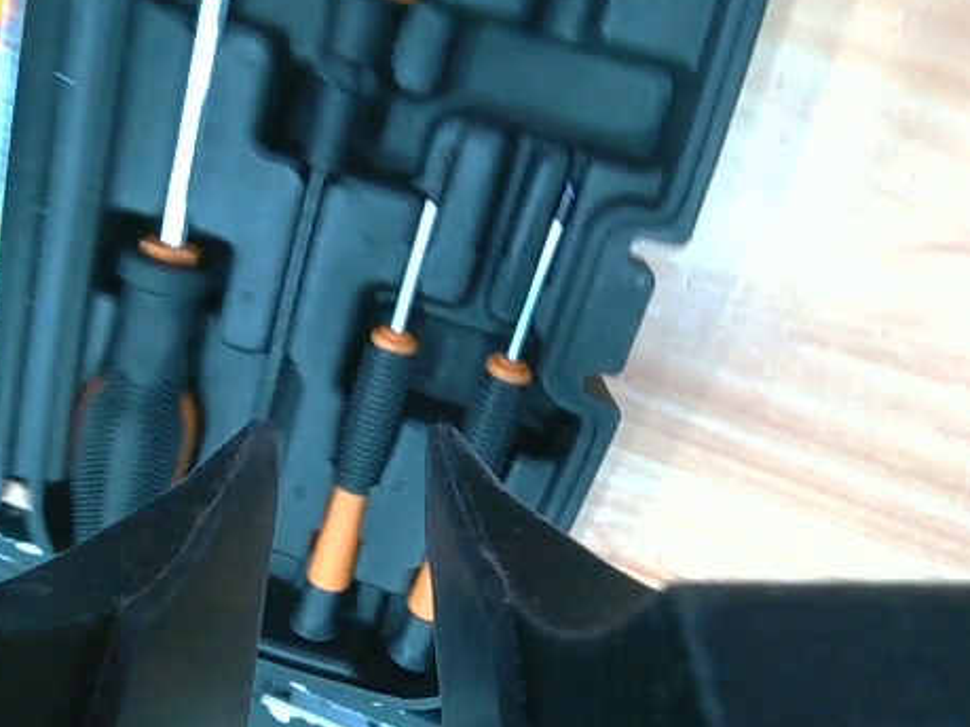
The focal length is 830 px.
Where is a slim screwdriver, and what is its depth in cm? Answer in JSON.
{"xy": [370, 427], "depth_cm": 21.4}
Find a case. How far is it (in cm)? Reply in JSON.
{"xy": [575, 41], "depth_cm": 19.0}
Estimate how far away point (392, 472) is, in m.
0.218
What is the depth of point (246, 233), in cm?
20.8
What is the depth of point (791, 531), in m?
0.228
